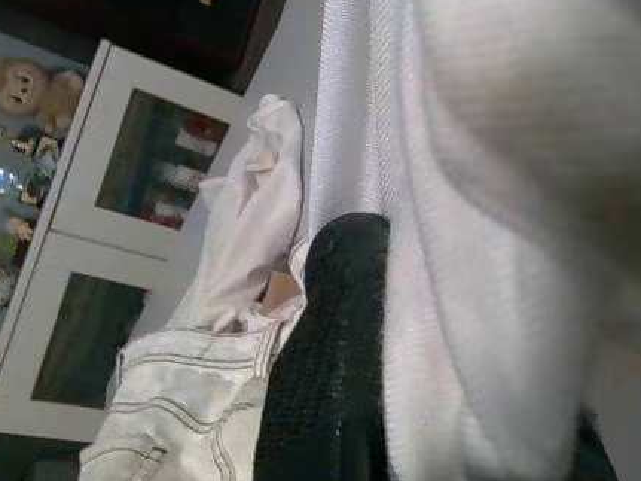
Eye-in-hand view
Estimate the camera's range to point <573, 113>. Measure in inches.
2.6in.
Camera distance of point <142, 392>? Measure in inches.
19.2in.
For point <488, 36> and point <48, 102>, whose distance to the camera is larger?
Point <48, 102>.
